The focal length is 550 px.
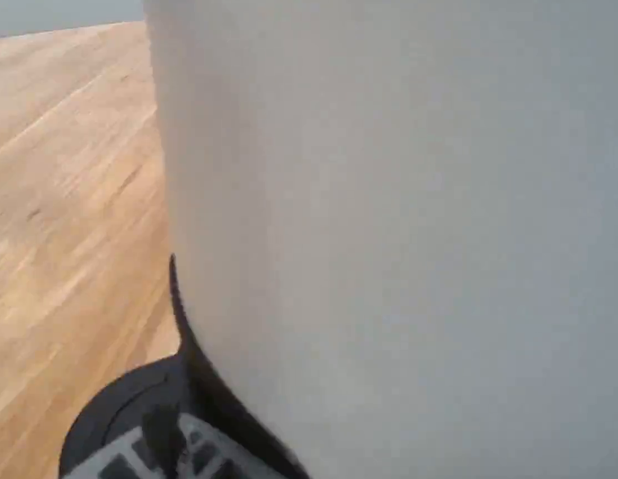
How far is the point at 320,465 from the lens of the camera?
83 millimetres

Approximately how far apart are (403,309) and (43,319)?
155 millimetres

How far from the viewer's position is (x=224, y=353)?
93 millimetres

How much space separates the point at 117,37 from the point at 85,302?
1.845 feet

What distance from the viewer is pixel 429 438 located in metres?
0.07

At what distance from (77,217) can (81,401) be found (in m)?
0.12

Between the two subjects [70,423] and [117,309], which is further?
[117,309]

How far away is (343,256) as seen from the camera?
69mm

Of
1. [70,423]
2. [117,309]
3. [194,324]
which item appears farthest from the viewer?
[117,309]

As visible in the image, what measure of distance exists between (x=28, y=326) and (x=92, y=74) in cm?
38.3

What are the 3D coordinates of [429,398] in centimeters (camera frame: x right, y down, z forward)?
(1.5, 2.0, 6.9)

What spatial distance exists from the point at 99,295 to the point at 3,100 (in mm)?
336

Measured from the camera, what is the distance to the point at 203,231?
0.09 meters

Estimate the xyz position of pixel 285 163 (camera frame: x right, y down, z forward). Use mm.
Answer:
(-3, -10, 69)

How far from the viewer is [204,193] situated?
0.08 metres

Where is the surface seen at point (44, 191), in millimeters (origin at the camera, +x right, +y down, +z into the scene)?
(-139, -29, 271)

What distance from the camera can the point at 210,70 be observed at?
73mm

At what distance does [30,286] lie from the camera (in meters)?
0.20

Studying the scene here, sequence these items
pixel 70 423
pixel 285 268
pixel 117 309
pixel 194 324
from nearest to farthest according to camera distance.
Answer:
pixel 285 268 → pixel 194 324 → pixel 70 423 → pixel 117 309

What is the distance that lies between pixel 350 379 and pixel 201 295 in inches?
1.30

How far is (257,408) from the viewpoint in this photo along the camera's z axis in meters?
0.09

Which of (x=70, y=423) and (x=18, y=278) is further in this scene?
(x=18, y=278)

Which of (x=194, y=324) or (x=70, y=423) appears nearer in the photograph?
(x=194, y=324)
